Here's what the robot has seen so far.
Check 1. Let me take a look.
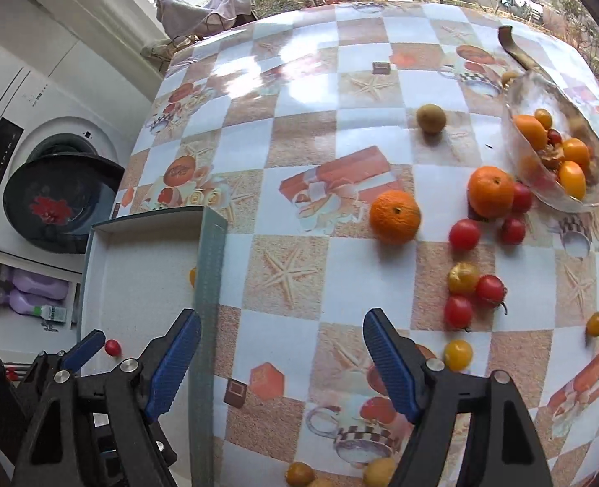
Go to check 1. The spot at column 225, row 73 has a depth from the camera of twelve inches.
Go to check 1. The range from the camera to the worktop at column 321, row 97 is nine inches.
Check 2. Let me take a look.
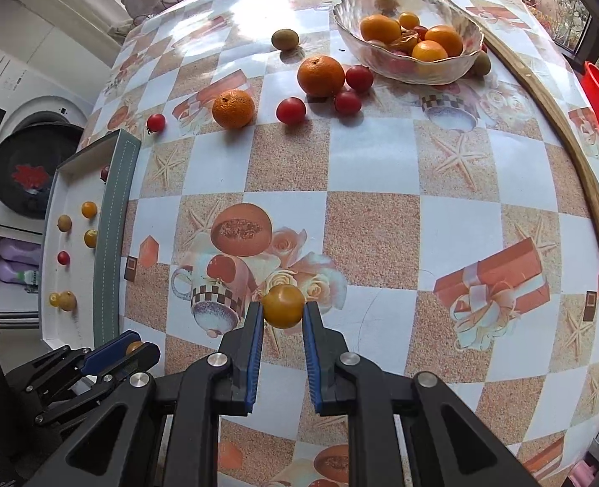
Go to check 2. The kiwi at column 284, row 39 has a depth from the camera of eight inches.
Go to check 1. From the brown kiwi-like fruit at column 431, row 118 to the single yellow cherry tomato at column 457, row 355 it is seven inches.
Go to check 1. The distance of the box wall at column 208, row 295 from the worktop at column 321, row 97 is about nine inches.
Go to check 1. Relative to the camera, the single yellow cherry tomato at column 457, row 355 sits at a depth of five inches.
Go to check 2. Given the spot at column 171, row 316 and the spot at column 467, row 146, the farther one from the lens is the spot at column 171, row 316.
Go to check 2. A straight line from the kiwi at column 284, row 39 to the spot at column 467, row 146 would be eight inches long.
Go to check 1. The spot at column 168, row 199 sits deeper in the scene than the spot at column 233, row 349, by three inches.
